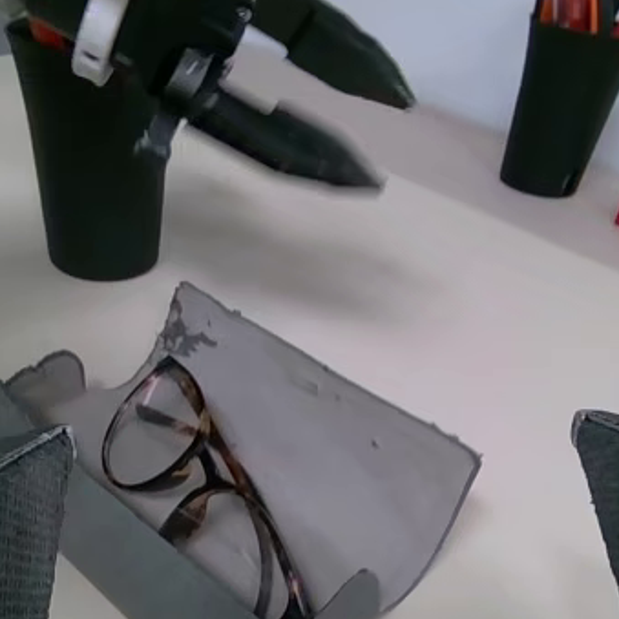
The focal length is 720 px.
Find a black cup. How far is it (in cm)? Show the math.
Position in the image: (557, 152)
Endpoints: (517, 99), (607, 117)
Size in the image = √((607 - 517)² + (117 - 99)²) = 92 px
Actual size ≈ 6.5 cm
Depth = focal length · actual size / size in the image = 720 · 6.5 / 92 = 50.9 cm
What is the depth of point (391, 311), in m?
0.38
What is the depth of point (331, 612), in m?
0.20
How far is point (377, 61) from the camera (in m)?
0.31
